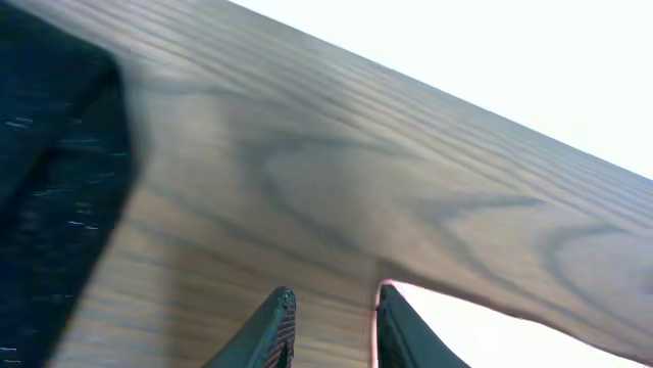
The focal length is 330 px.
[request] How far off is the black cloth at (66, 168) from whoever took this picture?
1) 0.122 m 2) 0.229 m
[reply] 1
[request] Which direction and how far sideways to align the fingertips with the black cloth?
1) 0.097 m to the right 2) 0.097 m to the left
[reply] 2
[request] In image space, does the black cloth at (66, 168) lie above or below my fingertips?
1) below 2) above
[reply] 2
